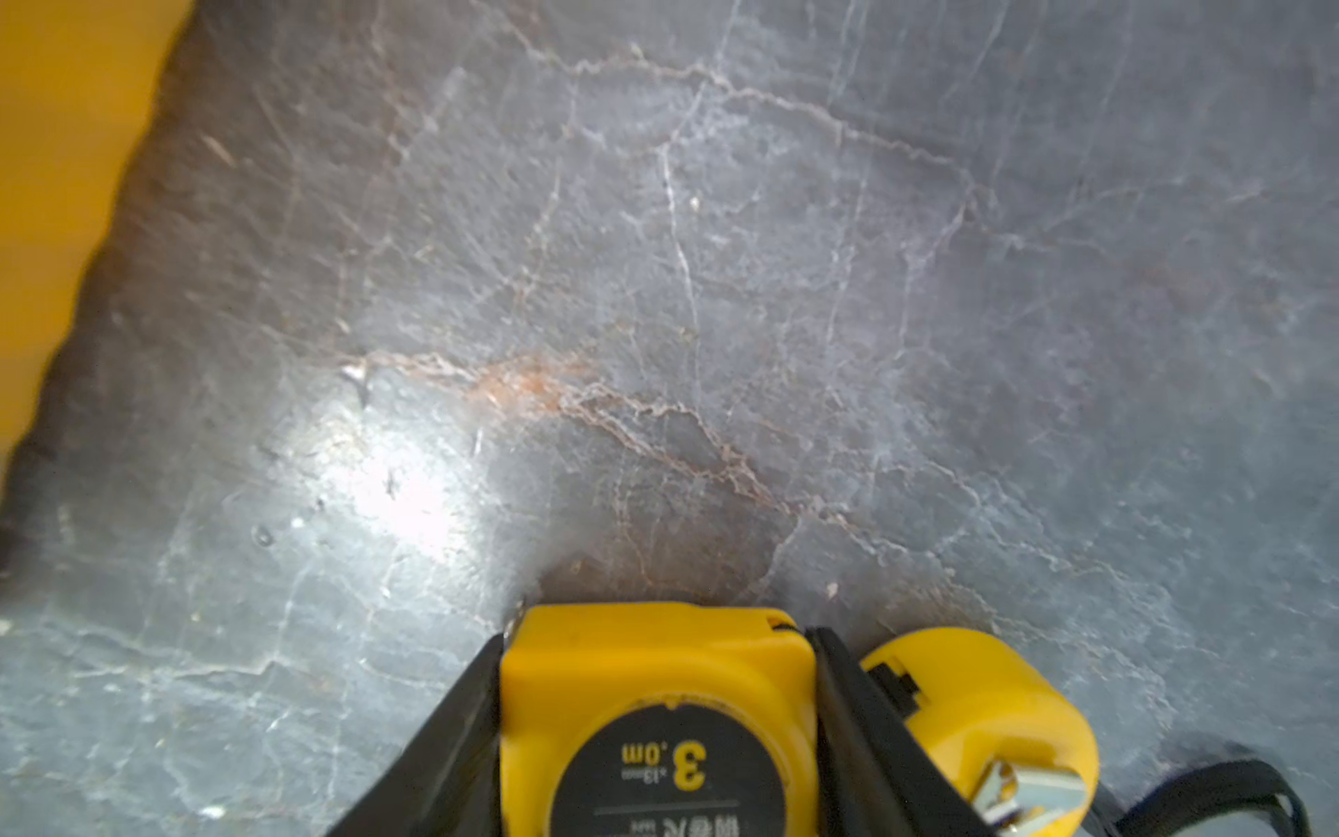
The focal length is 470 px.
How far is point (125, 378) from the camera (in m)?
0.08
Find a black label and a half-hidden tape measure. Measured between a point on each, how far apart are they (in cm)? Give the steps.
Black label: pixel (676, 771), depth ≈ 7.5 cm
Half-hidden tape measure: pixel (648, 719), depth ≈ 7.5 cm
Offset across the image ≈ 0.9 cm
Depth offset = 7.5 - 7.5 = 0.0 cm
Total distance = √(offset across the image² + depth offset²) = √(0.9² + 0.0²) = 0.9 cm
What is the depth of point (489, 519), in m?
0.09
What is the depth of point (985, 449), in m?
0.10
